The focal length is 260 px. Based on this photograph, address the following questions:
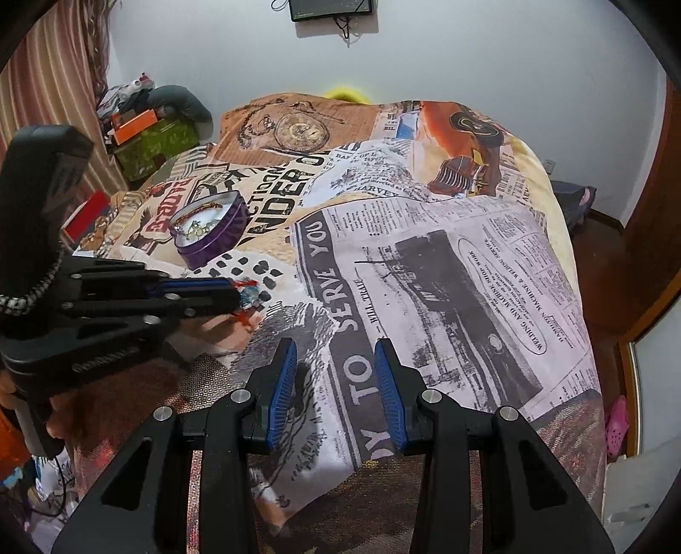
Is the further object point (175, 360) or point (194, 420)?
point (175, 360)

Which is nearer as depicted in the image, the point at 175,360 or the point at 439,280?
the point at 175,360

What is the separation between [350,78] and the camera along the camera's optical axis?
41.74 inches

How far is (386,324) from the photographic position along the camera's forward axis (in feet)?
0.530

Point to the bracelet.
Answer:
(249, 294)

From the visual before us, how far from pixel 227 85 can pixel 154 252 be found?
150.7cm

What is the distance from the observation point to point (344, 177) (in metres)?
0.317

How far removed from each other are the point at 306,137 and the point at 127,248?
449 millimetres

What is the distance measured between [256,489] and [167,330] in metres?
0.083

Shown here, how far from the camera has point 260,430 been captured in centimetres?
6.7

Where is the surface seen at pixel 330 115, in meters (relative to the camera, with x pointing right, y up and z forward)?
(-0.004, 0.441, 0.601)

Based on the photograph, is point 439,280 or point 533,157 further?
point 533,157

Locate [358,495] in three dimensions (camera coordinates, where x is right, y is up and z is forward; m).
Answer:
(0.012, -0.098, 0.091)

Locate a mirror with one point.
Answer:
(655, 375)

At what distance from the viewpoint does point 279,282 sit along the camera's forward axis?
186mm

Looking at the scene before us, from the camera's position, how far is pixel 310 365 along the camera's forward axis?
5.45 inches

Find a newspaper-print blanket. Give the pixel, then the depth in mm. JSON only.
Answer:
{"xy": [426, 256], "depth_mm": 220}

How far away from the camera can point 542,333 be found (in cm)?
15.6

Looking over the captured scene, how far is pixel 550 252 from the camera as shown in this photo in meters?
0.219

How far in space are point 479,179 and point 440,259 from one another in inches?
12.55
